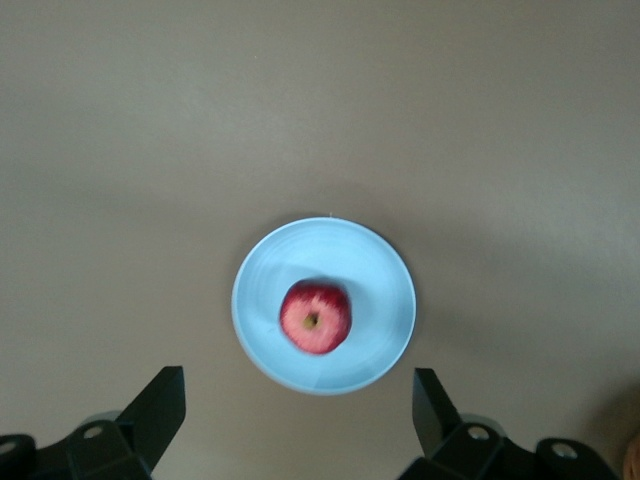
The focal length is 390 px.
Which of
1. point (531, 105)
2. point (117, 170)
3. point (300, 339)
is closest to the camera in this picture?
point (300, 339)

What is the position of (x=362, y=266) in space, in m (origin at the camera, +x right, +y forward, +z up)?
(0.043, 0.426, -0.024)

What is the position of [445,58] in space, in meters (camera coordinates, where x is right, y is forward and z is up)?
(0.124, 0.391, 0.189)

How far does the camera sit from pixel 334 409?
1.531 ft

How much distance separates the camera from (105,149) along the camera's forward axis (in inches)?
16.99

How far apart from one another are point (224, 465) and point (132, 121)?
431 millimetres

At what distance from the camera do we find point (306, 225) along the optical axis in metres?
0.41

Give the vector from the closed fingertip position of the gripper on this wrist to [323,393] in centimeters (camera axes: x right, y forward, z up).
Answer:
(1.1, 27.4, -10.7)

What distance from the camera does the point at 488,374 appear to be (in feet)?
1.46

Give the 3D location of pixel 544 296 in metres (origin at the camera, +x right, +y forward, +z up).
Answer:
(0.244, 0.425, -0.058)

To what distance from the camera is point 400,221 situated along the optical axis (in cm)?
42.2

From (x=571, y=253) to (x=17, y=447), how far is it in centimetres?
47.1

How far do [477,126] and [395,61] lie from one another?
4.25 inches

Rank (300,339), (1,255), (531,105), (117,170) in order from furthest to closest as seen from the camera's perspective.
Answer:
(1,255)
(117,170)
(531,105)
(300,339)

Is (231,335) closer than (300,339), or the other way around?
(300,339)

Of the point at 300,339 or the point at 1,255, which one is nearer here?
the point at 300,339

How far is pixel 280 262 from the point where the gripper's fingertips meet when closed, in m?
0.27

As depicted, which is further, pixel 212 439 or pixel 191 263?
pixel 212 439

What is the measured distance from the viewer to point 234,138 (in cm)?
41.9

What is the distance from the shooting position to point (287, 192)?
42.5cm

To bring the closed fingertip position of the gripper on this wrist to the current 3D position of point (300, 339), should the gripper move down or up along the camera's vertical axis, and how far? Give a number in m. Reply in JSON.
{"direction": "down", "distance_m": 0.027}

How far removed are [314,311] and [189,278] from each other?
177mm

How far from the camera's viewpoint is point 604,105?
388 millimetres

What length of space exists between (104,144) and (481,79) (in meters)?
0.41

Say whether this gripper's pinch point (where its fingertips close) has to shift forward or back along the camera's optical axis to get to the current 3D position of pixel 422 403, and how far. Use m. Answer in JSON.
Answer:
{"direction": "back", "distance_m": 0.029}

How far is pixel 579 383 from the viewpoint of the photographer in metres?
0.44

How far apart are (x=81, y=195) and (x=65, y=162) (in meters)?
0.04
